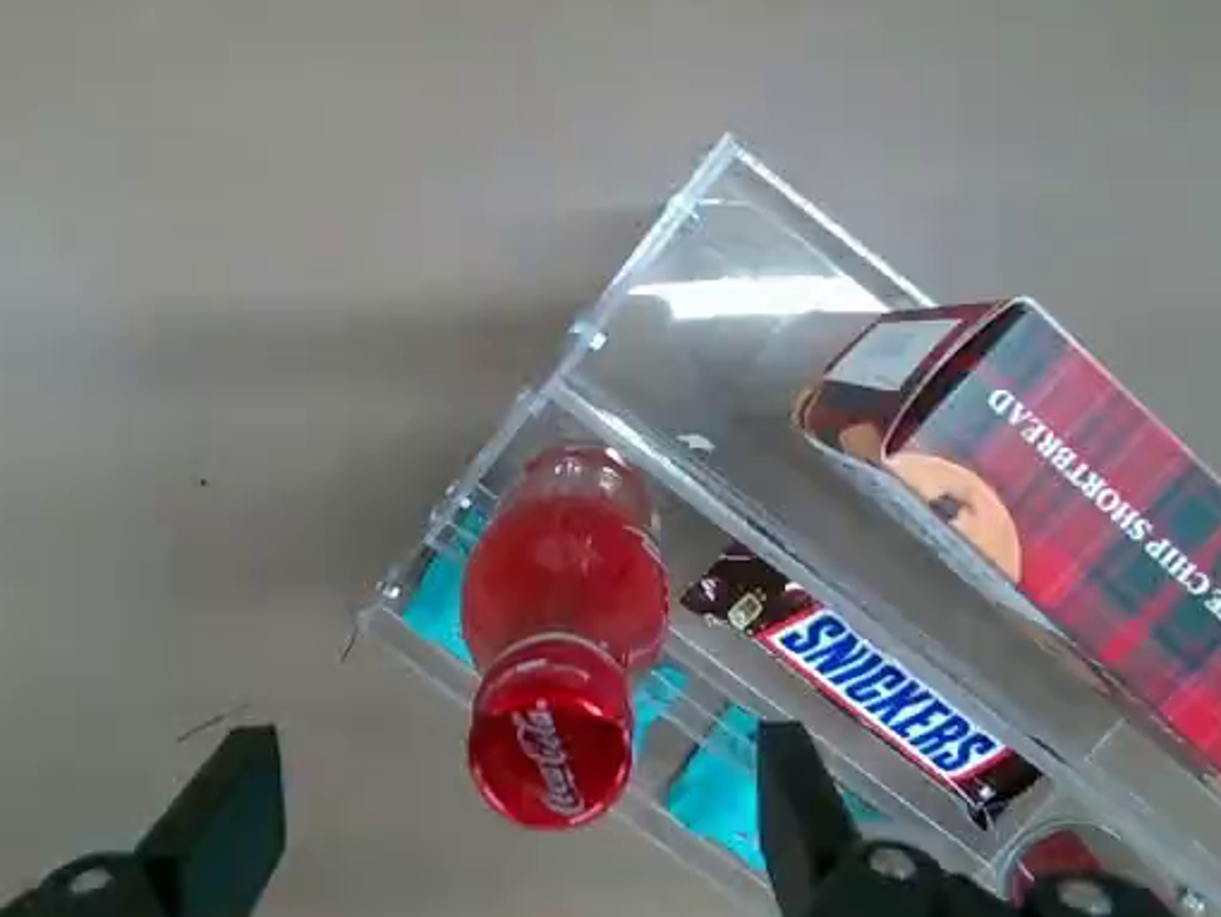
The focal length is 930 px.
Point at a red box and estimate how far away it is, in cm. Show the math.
Location: (975, 403)
Endpoints: (1067, 638), (1206, 470)
Apparent size = √((1206 - 1067)² + (638 - 470)²) = 218 px
Physical size ≈ 4.0 cm
Distance from the camera = focal length × physical size / apparent size = 930 × 4.0 / 218 = 17.1 cm
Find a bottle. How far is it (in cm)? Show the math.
Location: (566, 594)
Endpoints: (465, 635), (661, 635)
Apparent size = 661 - 465 = 196 px
Physical size ≈ 4.4 cm
Distance from the camera = focal length × physical size / apparent size = 930 × 4.4 / 196 = 20.9 cm
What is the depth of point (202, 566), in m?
0.419
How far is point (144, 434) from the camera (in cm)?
41.2
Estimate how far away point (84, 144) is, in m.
0.397
